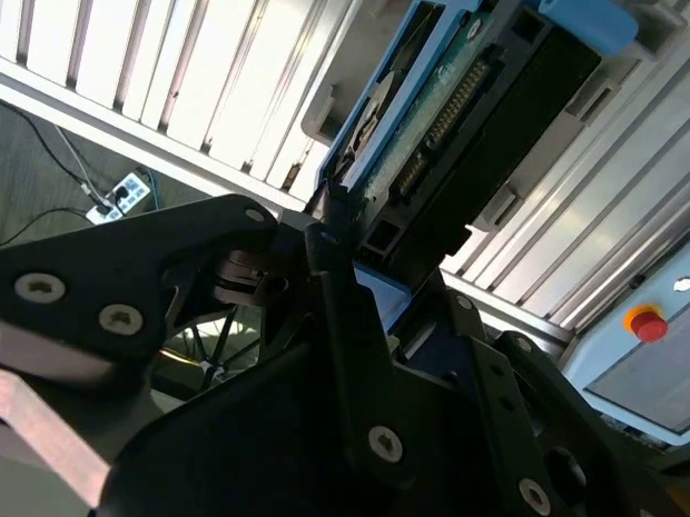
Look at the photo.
Prompt: Depth of pixel (15, 331) from the viewer?
Response: ~5.9cm

Prompt: For this image, determine the depth of pixel (148, 179).
Response: ~129.2cm

Prompt: what depth is pixel (322, 115) at
Response: ~34.9cm

Prompt: Roughly how far is pixel (572, 453) from pixel (15, 331) in the actual scene?
Response: ~10.7cm

Prompt: Say the depth of pixel (230, 369).
Response: ~133.0cm

Prompt: Of the two, pixel (96, 270) and pixel (493, 150), which is closest to the camera?
Response: Pixel (96, 270)

Prompt: Q: distance between pixel (230, 369) and pixel (148, 179)?
Response: ~61.6cm

